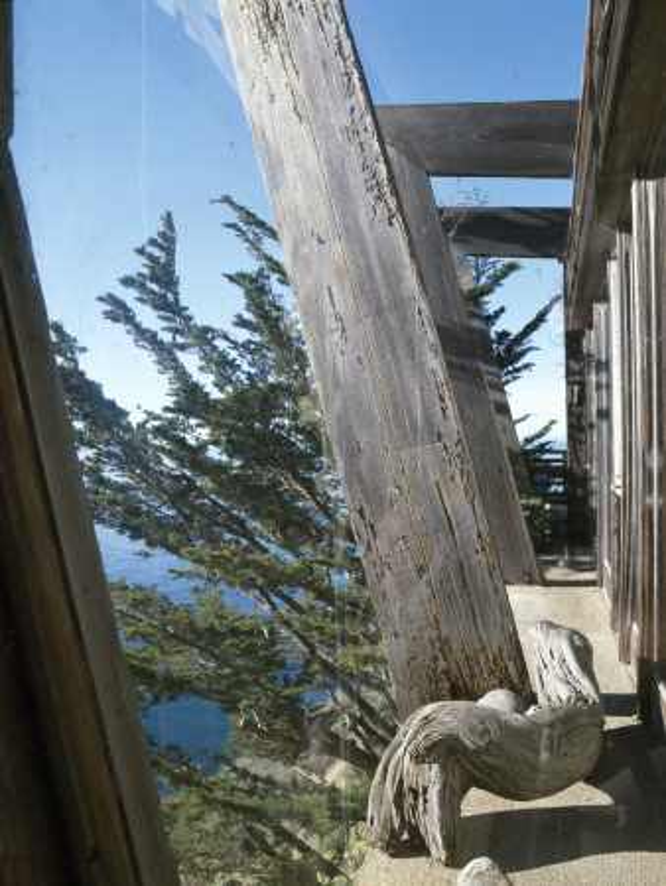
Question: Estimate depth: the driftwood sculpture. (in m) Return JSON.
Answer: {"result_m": 1.91}

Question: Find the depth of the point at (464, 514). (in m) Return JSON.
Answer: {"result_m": 2.10}

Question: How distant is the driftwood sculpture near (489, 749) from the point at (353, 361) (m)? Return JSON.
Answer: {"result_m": 0.80}

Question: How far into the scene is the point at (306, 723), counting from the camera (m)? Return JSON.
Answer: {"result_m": 2.07}

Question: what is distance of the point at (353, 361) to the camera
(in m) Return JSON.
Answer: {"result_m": 2.06}

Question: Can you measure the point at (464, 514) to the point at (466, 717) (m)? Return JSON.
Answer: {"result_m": 0.41}

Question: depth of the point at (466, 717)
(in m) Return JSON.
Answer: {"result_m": 1.93}

